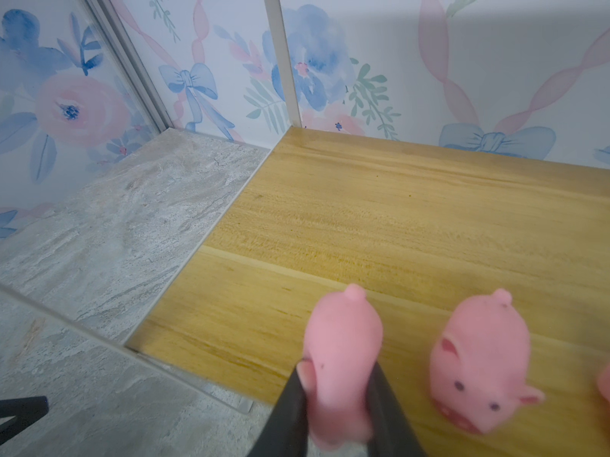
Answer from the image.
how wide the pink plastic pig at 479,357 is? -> Around 1.4 in.
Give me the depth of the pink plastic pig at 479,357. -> Around 3.5 in.
